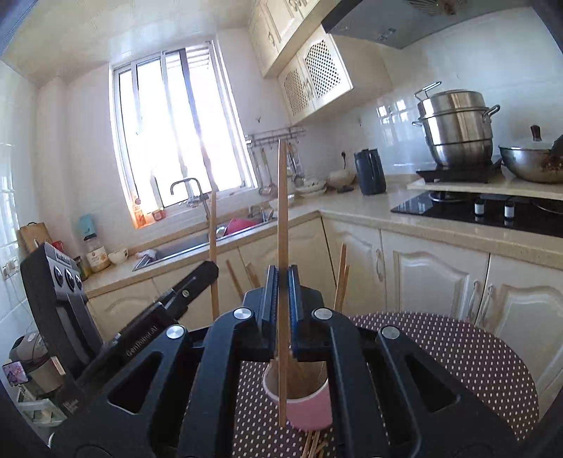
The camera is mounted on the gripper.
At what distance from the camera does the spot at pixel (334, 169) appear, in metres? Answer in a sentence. That's 1.668 meters.
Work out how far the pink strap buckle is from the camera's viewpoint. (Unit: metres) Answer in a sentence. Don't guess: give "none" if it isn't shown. none
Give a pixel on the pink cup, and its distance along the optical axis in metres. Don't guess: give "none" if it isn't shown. (305, 402), 0.157 meters
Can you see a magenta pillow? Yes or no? no
